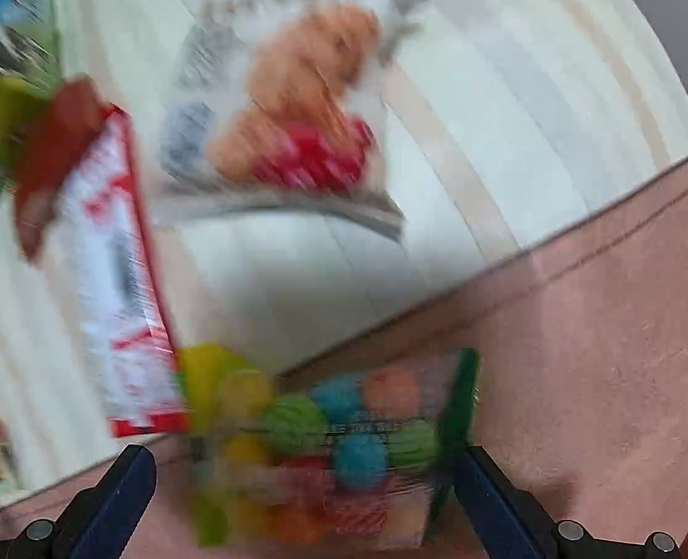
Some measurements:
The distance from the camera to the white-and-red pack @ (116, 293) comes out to 12.9 cm.
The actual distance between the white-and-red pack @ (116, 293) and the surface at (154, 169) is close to 5.1 cm.
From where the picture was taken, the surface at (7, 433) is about 14.4 cm away.
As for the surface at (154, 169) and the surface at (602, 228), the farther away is the surface at (154, 169).
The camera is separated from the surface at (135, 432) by 12.6 cm.
